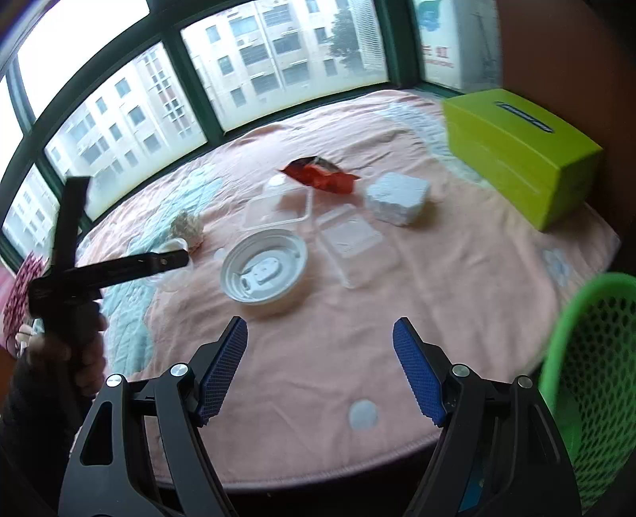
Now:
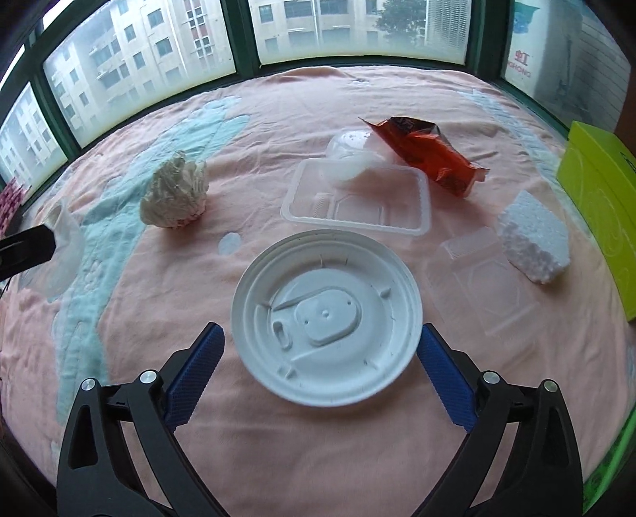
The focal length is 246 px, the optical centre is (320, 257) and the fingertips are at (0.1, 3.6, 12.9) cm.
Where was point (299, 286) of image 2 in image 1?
[253, 261]
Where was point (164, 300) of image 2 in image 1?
[186, 290]
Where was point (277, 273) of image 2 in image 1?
[242, 259]
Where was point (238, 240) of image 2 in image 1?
[223, 251]
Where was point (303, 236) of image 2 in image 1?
[251, 237]
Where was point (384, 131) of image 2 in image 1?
[287, 172]
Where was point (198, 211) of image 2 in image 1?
[200, 241]
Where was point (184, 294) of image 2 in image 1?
[197, 283]
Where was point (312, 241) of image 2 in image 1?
[256, 239]
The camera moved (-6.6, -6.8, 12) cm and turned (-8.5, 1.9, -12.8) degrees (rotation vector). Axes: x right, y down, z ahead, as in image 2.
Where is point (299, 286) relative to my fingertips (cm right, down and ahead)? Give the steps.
Match in image 1: (253, 261)
Lens distortion: small
Corrected for the turn = (253, 261) rotated by (8.5, -1.9, 12.8) degrees = (248, 208)
Disparity in y = 208 − 286 = -78 px
Pixels from centre = 208 − 257 = -49 px
Depth = (focal length × move down − pixels from centre × move ahead) ÷ disparity = (246 × (-6.8) − (-49) × 12) ÷ (-78) = (-1672.8 − (-588)) ÷ (-78) = -1084.8 ÷ (-78) = 13.9 cm
Right of the camera = (x − centre x) × depth ÷ focal length = (299 − 320) × 13.9 ÷ 246 = -1.2 cm
Down from the camera = (y − centre y) × depth ÷ focal length = (286 − 257) × 13.9 ÷ 246 = 1.6 cm
From the fingertips = (right, down, depth) − fingertips = (-1.2, 1.6, 13.9) − (0.1, 3.6, 12.9) = (-1.3, -2.0, 1.0) cm
If I closed now, would that point be between the fingertips? maybe
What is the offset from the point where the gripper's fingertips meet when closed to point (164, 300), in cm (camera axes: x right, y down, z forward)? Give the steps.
Match in image 1: (186, 290)
Lens distortion: too large to triangulate
Depth ≈ 14.5 cm
Right of the camera ≈ -10.9 cm
Down from the camera ≈ 3.0 cm
From the fingertips = (right, down, depth) − fingertips = (-10.9, 3.0, 14.5) − (0.1, 3.6, 12.9) = (-11.0, -0.6, 1.6) cm
If I closed now, would that point be between the fingertips? no
